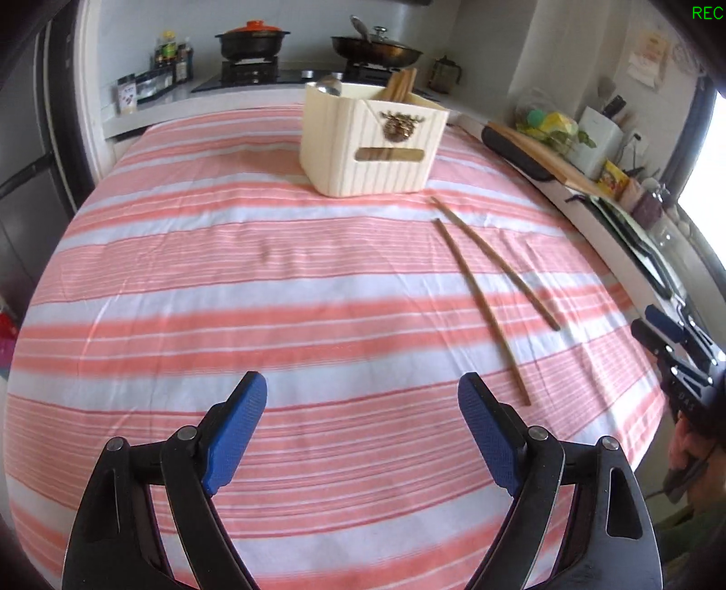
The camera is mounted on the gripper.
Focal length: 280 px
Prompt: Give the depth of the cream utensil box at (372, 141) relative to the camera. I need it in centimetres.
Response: 27.6 centimeters

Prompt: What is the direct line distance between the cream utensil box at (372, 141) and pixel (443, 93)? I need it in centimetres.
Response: 108.3 centimeters

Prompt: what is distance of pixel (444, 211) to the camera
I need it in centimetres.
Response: 34.5 centimeters

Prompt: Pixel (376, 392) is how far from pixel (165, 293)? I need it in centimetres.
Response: 19.3 centimeters

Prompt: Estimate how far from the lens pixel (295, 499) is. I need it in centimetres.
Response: 13.0 centimeters

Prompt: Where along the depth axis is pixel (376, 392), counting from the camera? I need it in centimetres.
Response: 18.4 centimeters

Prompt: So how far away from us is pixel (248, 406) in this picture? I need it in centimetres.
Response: 9.3 centimeters

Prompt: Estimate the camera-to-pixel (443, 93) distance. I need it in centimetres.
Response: 96.7 centimeters

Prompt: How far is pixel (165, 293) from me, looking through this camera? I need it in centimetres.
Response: 19.9 centimeters

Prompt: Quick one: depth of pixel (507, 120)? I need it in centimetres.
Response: 77.3 centimeters

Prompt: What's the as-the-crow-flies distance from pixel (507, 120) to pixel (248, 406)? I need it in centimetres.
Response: 113.8 centimeters

